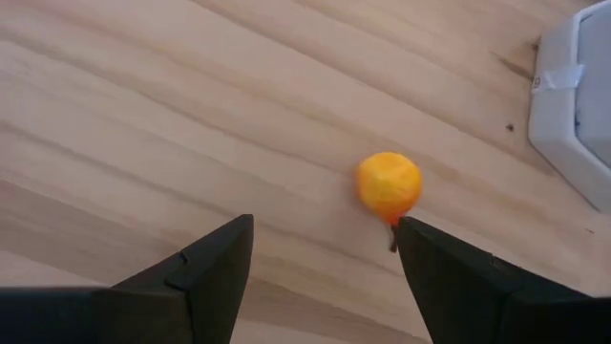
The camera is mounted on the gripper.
In the real scene, the small orange-red fruit at (389, 186) and the spot at (537, 268) are separated by 11.1 centimetres, point to point.
The 3D distance between the spot at (494, 56) and the spot at (379, 36) comes to 7.2 centimetres.
The camera depth at the small orange-red fruit at (389, 186) is 14.2 centimetres.
Between the spot at (252, 222) and the spot at (379, 36), the more distant from the lens is the spot at (379, 36).
The depth of the spot at (220, 38) is 16.1 centimetres.
Measured from the camera, the spot at (494, 56) is 18.3 centimetres away.
As the crow flies, the spot at (74, 123) to the spot at (439, 165) is 18.9 centimetres.
Seen from the camera, the spot at (439, 165) lies at a depth of 17.2 centimetres.
